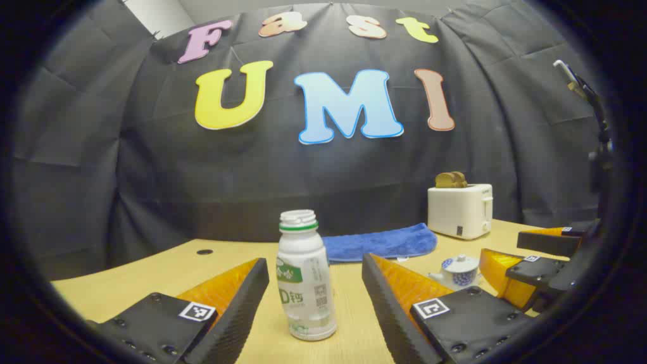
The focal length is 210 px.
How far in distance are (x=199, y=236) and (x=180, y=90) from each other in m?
0.690

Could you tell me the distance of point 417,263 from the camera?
1.295ft

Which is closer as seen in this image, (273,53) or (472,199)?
(472,199)

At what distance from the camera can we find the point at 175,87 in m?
0.608

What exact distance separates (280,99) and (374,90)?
35.1cm

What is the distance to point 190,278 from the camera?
0.338m

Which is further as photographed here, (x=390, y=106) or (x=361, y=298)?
(x=390, y=106)

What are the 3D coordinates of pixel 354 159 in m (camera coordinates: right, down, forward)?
(0.104, -0.084, 0.675)

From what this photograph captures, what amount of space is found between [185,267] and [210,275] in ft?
0.308

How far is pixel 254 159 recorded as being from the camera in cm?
64.8

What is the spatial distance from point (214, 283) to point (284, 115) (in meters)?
0.649

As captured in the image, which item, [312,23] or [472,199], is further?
[312,23]

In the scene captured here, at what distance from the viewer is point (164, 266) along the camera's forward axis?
0.372m

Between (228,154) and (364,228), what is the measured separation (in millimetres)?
558

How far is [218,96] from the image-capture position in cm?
62.8

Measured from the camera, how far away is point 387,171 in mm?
685

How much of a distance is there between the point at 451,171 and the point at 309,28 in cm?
92.5

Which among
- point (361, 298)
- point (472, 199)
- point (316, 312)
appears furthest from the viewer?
point (472, 199)

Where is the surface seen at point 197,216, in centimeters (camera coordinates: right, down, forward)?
(-45.8, 15.1, 63.3)

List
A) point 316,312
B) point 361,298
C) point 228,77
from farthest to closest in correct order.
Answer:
point 228,77 > point 361,298 > point 316,312

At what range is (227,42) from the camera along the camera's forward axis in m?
0.621

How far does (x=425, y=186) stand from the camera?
699 mm

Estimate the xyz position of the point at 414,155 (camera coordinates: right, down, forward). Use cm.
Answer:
(33.9, -10.7, 69.3)
